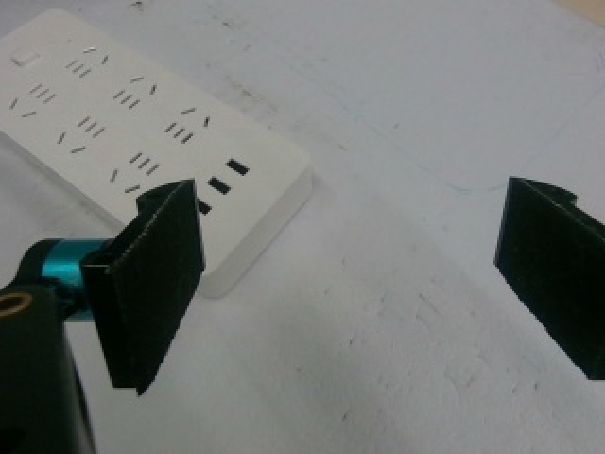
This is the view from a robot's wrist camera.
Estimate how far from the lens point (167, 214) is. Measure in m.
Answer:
roughly 0.094m
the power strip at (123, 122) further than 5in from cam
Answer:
yes
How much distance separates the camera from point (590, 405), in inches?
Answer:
roughly 7.0in
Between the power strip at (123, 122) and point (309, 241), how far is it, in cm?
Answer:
roughly 11.9cm
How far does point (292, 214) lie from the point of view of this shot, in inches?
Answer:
roughly 8.8in
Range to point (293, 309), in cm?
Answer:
roughly 20.3cm
